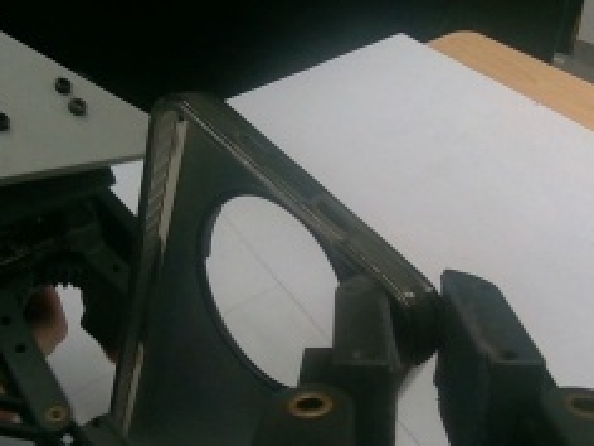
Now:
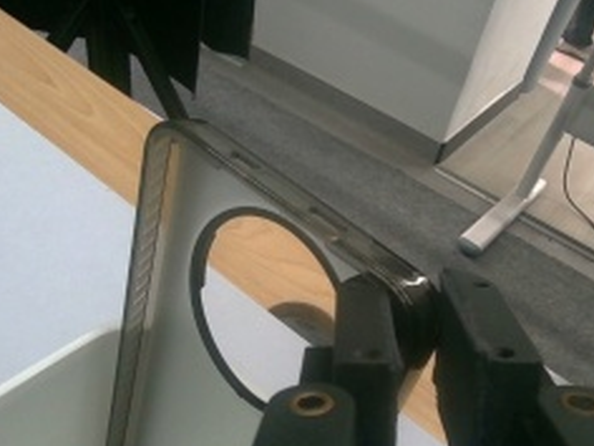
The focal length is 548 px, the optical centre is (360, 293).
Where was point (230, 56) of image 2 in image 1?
[556, 54]
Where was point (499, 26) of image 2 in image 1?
out of view
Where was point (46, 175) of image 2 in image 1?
out of view
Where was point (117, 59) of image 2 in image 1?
hidden
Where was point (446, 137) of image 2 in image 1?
out of view
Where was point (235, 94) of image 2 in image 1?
hidden
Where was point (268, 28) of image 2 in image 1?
out of view
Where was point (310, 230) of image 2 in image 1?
moved
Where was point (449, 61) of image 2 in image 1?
out of view
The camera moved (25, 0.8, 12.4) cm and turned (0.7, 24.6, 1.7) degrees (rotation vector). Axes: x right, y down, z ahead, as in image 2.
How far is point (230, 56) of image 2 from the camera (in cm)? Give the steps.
Same point in image 1: (556, 54)
Lens distortion: small
Without the rotation = (556, 54) rotated by (-0.7, -24.6, -1.7) degrees = (306, 72)
Parallax in x = 306 - 230 = 76 px
Pixels from centre = 306 - 360 = -54 px
Depth = (focal length · move right - pixels from centre · move ahead) / parallax = (548 · 25 - (-54) · 12.4) / 76 = (13700 - (-669.6)) / 76 = 14369.6 / 76 = 189.1 cm
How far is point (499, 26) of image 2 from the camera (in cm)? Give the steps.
Same point in image 1: out of view, so can't triangulate
Estimated depth ≈ 155.4 cm
